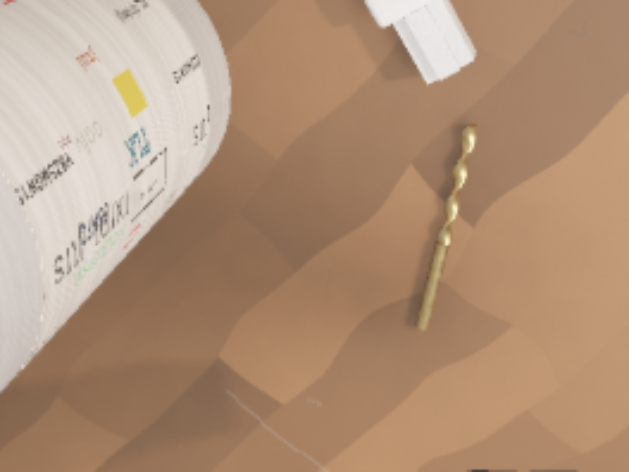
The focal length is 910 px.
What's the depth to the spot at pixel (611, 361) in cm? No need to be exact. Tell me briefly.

23 cm, roughly.

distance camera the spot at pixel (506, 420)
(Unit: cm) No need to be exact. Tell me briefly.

24 cm from the camera.

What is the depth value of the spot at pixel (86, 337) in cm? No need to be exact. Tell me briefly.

Somewhere near 26 cm.

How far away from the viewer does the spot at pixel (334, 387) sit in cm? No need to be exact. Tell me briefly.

Somewhere near 25 cm.

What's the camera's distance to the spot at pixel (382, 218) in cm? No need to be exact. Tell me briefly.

It's about 23 cm away.

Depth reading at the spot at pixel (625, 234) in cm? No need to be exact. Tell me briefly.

21 cm or so.

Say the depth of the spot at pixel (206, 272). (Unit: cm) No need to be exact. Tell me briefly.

24 cm, roughly.

